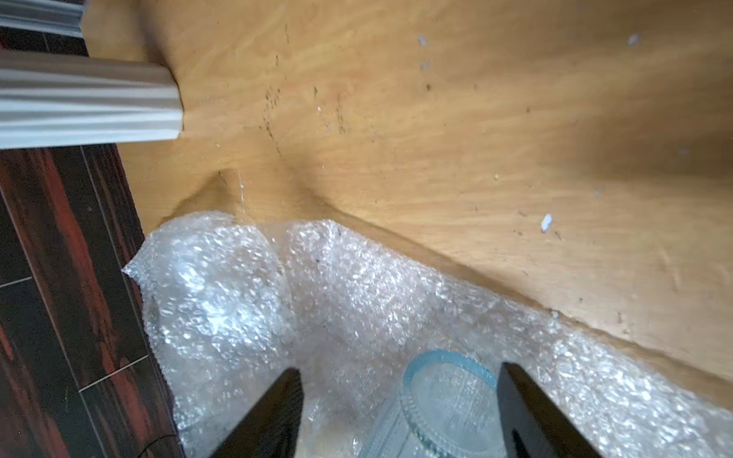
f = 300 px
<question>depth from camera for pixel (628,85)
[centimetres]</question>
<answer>approx. 10.5 centimetres</answer>
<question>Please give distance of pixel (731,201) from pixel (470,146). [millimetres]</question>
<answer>approx. 99 millimetres</answer>
